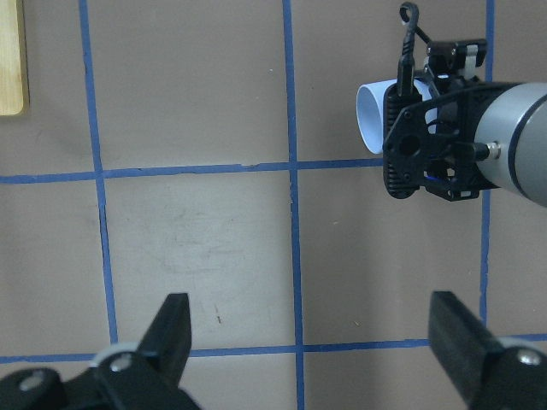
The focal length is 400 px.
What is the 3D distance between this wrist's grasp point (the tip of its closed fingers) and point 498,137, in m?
0.168

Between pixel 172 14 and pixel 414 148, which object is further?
pixel 172 14

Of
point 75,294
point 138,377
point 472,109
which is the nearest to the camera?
point 138,377

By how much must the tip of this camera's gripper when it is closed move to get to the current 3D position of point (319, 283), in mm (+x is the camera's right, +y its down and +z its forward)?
(38, 63, 351)

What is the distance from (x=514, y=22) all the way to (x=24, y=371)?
569 millimetres

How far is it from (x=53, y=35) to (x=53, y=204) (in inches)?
7.96

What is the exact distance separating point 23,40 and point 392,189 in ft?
1.507

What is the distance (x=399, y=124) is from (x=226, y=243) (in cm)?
28.8

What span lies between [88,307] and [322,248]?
309mm

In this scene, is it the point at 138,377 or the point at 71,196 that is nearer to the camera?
the point at 138,377

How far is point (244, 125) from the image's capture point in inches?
19.12

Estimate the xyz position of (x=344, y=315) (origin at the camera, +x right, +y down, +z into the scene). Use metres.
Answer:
(0.083, 0.145, 0.516)

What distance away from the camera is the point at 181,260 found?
1.658ft

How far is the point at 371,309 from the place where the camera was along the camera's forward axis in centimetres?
51.5

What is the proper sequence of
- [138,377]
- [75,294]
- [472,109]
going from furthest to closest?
[75,294], [472,109], [138,377]

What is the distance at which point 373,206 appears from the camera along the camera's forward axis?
49.9 centimetres

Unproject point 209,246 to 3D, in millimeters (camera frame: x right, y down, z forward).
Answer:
(-89, 54, 504)

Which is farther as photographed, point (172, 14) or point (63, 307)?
point (63, 307)

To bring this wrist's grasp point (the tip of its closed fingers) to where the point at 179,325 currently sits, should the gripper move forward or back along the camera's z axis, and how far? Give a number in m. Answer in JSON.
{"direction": "back", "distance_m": 0.029}

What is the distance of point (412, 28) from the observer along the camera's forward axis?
32.7cm

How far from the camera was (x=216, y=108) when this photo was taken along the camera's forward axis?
48.3 cm

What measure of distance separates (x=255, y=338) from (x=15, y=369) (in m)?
0.319

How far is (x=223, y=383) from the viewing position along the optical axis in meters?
0.527

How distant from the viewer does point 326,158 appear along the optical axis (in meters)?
0.491

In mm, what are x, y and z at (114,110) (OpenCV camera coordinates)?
(-201, -112, 482)

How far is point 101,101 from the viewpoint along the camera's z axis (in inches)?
18.92

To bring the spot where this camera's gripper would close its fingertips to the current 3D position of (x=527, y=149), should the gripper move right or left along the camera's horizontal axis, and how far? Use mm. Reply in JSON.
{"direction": "right", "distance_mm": 125}
